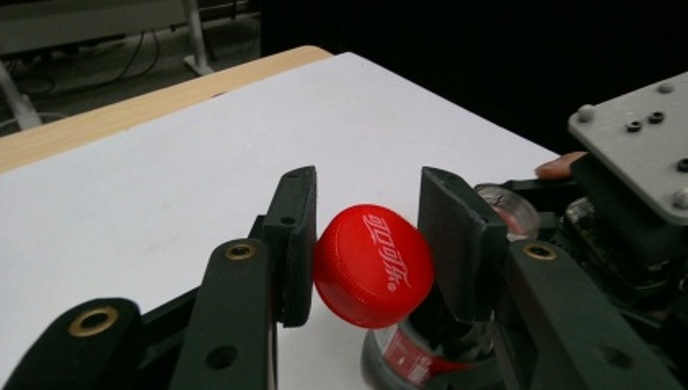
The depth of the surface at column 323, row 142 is 438 millimeters.
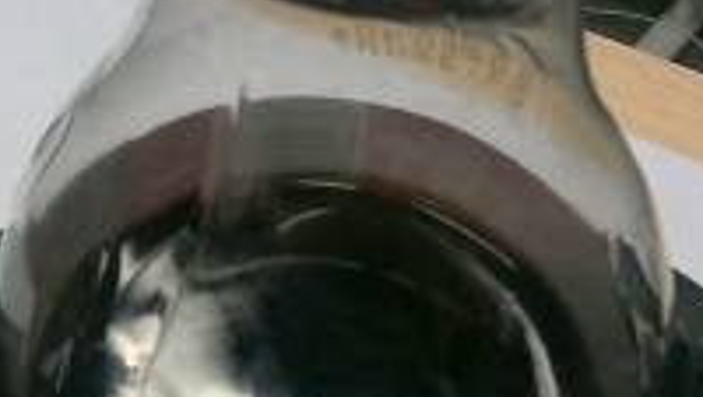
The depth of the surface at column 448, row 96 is 64 millimeters.
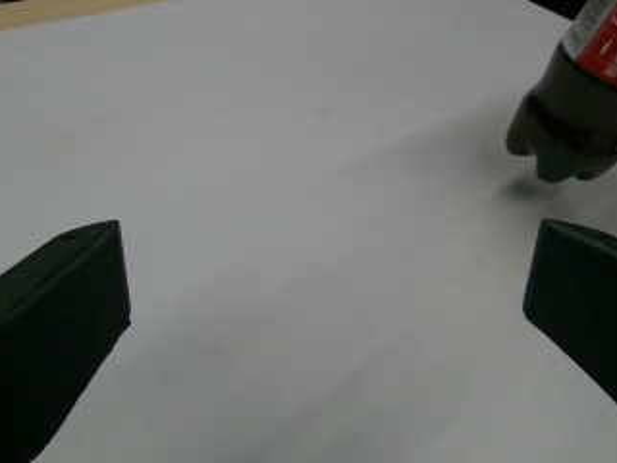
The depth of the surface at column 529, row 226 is 271 millimeters.
